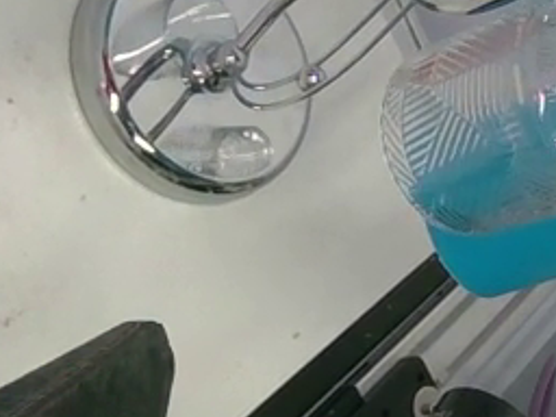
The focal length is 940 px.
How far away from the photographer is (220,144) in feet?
1.763

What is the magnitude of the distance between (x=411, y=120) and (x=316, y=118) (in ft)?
1.046

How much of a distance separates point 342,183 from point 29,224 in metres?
0.210

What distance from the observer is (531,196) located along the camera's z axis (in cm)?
27.7

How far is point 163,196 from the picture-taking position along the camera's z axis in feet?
1.747

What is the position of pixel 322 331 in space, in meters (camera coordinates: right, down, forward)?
(0.030, 0.076, 0.584)

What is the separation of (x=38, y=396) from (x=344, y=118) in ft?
1.723

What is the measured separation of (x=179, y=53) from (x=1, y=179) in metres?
0.117

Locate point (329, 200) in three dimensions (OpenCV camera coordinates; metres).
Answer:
(0.035, -0.005, 0.606)

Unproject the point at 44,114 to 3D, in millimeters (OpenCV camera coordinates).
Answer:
(-114, -47, 500)

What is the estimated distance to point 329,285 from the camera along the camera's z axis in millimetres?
594

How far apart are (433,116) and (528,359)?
1.515 ft

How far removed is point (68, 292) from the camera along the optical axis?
0.490 meters

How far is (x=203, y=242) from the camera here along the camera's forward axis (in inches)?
21.40

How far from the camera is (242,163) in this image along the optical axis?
54.5 cm

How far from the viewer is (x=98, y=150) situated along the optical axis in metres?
0.514

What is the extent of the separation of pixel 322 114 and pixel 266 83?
2.64 inches

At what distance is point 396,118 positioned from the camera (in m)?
0.299
